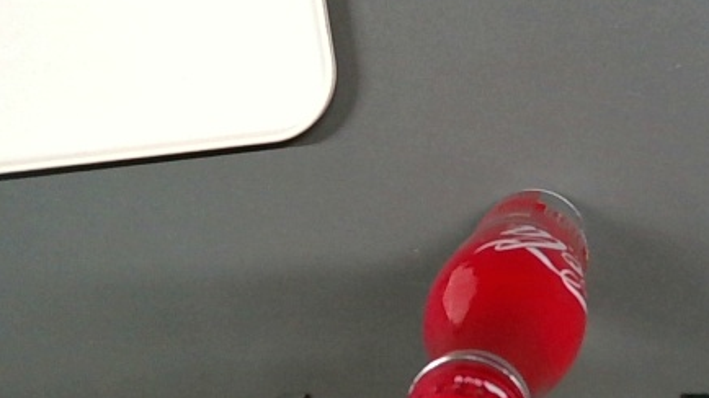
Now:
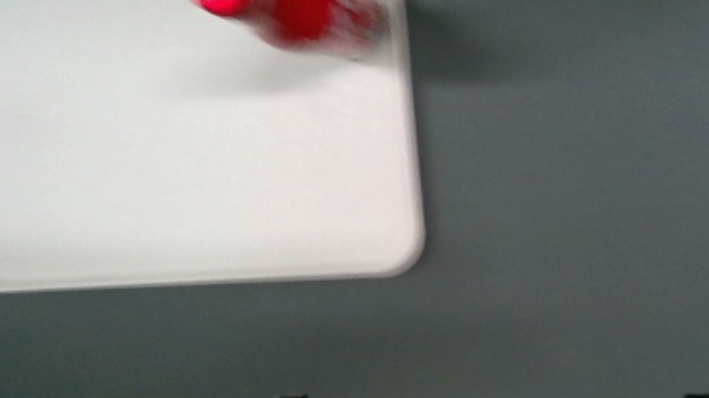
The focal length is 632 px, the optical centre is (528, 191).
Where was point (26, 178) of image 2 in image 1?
out of view
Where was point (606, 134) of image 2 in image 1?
out of view
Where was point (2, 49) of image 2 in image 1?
out of view
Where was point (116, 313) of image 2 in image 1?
out of view
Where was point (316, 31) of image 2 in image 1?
out of view
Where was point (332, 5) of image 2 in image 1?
out of view
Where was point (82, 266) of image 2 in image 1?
out of view
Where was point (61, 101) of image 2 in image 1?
out of view
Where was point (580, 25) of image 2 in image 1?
out of view
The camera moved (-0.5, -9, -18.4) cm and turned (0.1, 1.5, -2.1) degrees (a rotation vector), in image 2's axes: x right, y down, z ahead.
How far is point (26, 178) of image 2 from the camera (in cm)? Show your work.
Match in image 1: out of view, so can't triangulate
Depth by eye ≈ 48.5 cm
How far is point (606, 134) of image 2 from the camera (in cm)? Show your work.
Match in image 1: out of view, so can't triangulate
Depth by eye ≈ 46.2 cm
